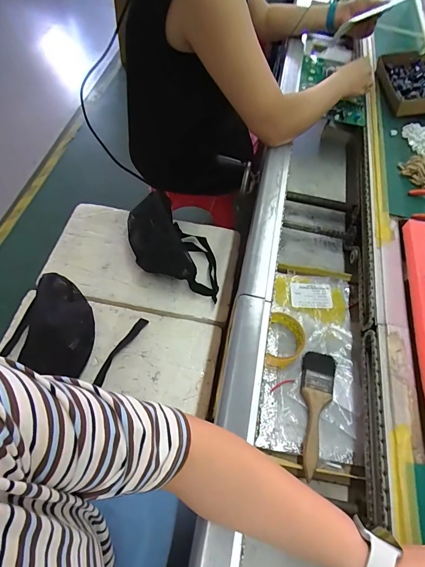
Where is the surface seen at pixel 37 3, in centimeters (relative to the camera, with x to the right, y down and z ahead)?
(-87.5, -137.7, 175.5)

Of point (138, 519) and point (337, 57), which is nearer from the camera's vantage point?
point (138, 519)

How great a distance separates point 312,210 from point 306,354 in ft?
1.180

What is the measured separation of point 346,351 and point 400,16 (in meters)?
1.185

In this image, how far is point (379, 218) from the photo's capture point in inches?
24.06

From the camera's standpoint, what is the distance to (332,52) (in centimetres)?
113.2

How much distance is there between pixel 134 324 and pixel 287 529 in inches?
19.53

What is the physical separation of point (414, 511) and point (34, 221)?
151.7 centimetres

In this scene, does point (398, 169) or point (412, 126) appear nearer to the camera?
point (398, 169)

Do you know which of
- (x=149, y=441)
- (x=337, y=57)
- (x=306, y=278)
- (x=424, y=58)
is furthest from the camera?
(x=337, y=57)

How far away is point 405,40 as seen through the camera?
109.1 cm

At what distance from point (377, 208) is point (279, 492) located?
52.3 cm

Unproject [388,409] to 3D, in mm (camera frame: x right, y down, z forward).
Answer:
(229, 165, 421)

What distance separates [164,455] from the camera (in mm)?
293

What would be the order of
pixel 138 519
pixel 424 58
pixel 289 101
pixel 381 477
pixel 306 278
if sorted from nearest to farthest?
pixel 381 477 < pixel 138 519 < pixel 306 278 < pixel 289 101 < pixel 424 58

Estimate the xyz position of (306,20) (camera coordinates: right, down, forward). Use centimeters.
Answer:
(25.0, -69.7, 96.6)

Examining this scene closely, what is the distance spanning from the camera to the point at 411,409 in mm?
420

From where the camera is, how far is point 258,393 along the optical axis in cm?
42.0

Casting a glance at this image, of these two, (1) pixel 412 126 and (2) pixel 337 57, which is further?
(2) pixel 337 57

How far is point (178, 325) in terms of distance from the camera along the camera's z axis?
716 mm

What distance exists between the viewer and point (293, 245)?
711mm

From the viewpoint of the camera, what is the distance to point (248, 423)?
0.393 m

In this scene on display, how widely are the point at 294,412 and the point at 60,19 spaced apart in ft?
8.042
